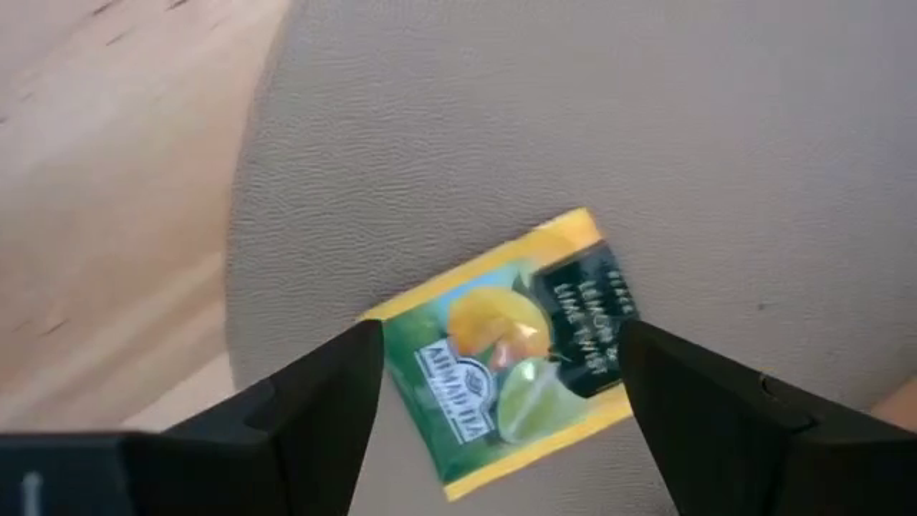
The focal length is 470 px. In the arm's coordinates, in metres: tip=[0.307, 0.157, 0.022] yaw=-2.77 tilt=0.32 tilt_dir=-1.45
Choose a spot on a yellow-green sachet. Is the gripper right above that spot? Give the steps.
Yellow-green sachet: at (517, 349)
Spot straight below the gripper: (489, 324)
Error right in the picture ≈ 0.009 m
Error up in the picture ≈ -0.008 m
Picture right, in the arm's axes = (cos(yaw), sin(yaw)) = (cos(-2.77), sin(-2.77)) = (-0.932, -0.363)
Picture up, in the arm's axes = (-sin(yaw), cos(yaw)) = (0.363, -0.932)
Move = error right · picture right + error up · picture up = 0.009 · (-0.932, -0.363) + (-0.008) · (0.363, -0.932) = (-0.011, 0.004) m
Goal = tip + move = (0.307, 0.157) + (-0.011, 0.004) = (0.296, 0.161) m
Distance to move = √((-0.011)² + 0.004²) = 0.012 m
Lined up (within 0.02 m)? 0.012 < 0.02, so yes
